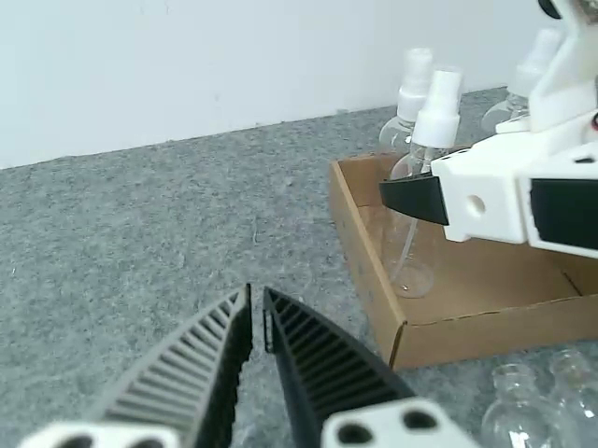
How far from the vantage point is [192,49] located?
1.330ft

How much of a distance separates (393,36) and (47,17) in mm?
330

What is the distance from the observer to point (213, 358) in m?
0.096

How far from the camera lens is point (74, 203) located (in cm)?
38.2

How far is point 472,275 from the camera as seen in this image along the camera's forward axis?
11.96 inches

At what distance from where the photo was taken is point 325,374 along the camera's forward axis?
0.305 ft

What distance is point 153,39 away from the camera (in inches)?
15.36

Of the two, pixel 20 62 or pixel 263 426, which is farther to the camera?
pixel 20 62

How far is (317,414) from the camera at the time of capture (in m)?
0.082

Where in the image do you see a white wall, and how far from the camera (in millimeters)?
[186, 66], 414 millimeters

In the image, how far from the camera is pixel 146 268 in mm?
321

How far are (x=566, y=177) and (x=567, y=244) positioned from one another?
0.024m

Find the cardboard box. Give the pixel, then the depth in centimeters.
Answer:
(360, 251), 27.3 centimeters

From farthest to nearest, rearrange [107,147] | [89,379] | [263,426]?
[107,147], [89,379], [263,426]

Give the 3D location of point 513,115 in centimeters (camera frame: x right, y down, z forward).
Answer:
(14.7, -7.5, 28.7)

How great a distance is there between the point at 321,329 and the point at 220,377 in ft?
0.098

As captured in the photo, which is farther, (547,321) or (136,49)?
(136,49)

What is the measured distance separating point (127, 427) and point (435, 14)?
0.488m

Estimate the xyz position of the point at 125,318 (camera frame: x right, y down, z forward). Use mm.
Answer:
(-116, 63, 287)
